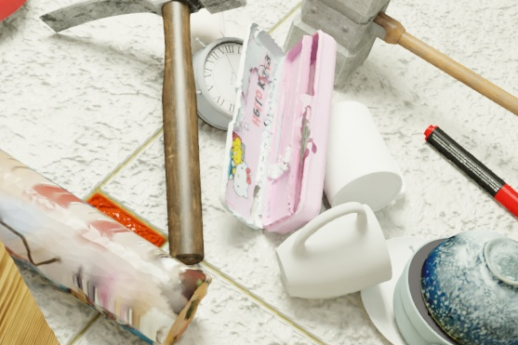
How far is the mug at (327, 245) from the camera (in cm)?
74.6
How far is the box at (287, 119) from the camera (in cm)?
81.6
